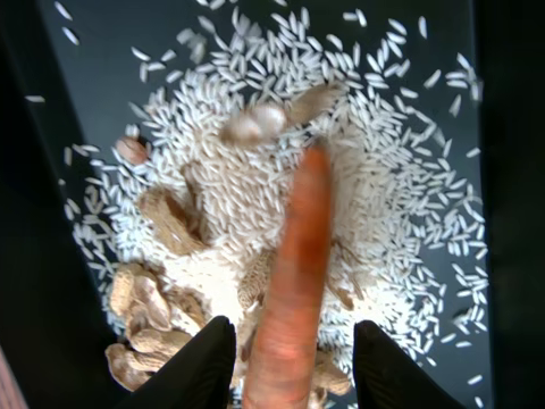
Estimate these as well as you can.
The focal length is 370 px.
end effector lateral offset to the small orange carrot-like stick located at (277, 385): Left 5 millimeters
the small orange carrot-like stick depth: 126 millimeters
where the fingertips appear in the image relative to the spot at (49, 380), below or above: Above
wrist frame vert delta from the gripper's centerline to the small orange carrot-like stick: Down 39 millimeters
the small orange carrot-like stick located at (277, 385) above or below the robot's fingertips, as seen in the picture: Below
